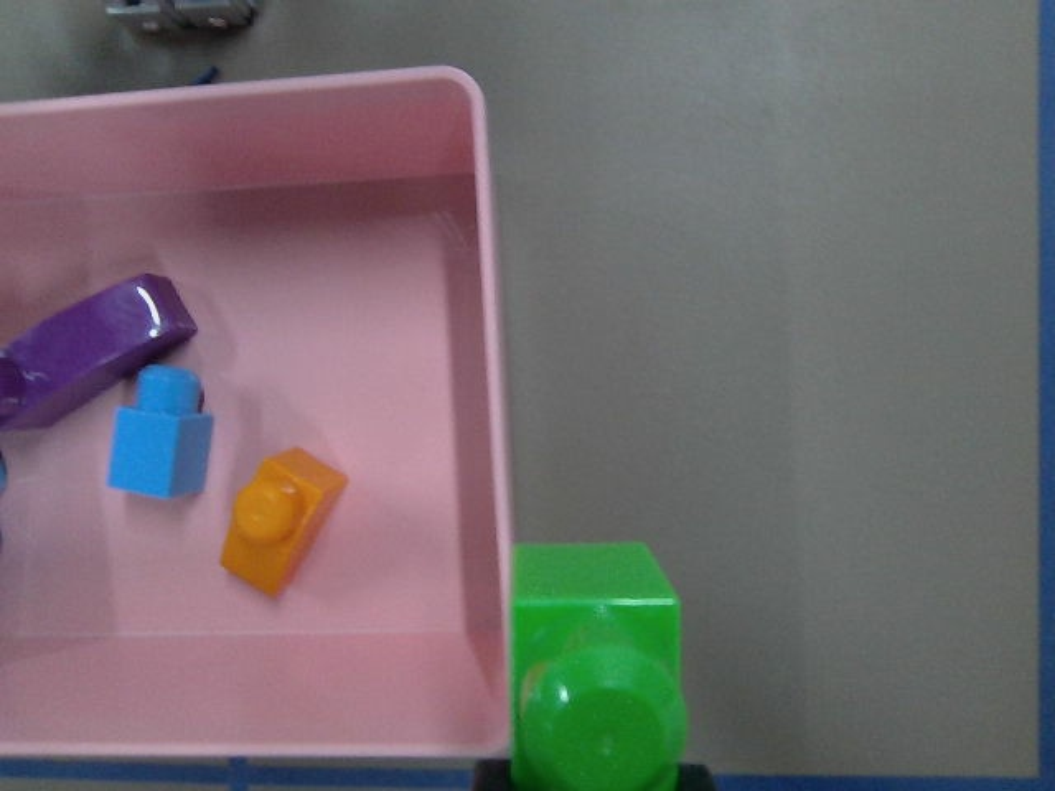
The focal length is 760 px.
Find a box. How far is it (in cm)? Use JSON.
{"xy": [314, 213], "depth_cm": 37.3}
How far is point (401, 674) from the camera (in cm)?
33.3
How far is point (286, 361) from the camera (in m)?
0.377
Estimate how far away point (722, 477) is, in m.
0.362
